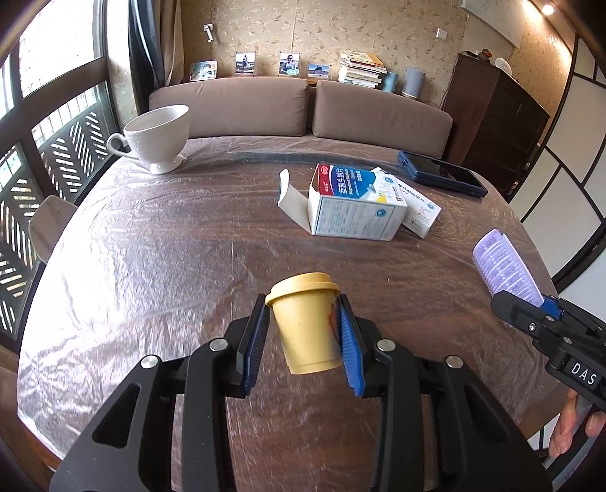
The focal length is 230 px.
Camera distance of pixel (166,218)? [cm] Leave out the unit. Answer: 19.8
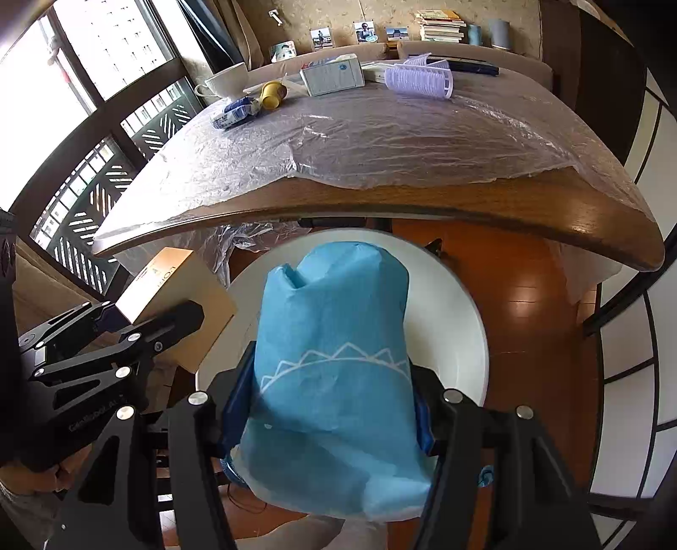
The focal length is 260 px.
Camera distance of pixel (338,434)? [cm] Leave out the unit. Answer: 7.4
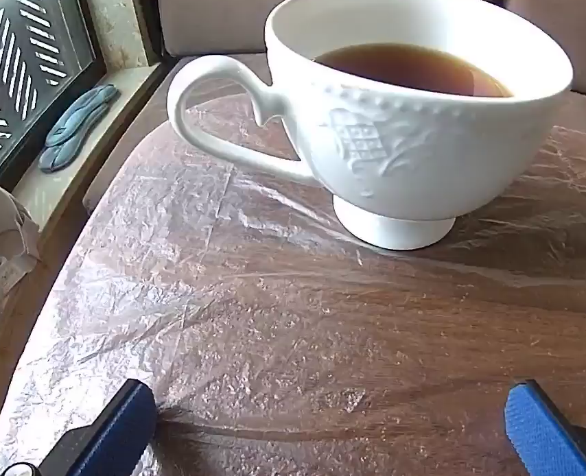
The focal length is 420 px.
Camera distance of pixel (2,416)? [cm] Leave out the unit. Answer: 10.6
